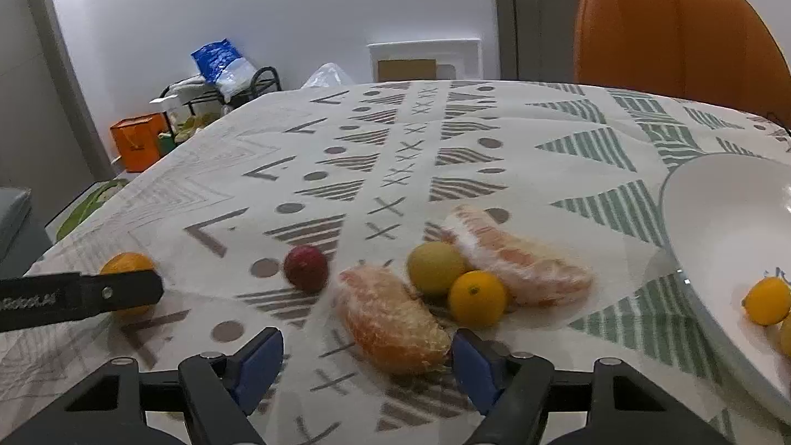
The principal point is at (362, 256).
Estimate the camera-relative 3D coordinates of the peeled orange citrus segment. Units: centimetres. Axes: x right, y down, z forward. 1.0, 3.5, 16.4
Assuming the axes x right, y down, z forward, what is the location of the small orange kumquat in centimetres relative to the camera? 4.7, 2.5, 16.6
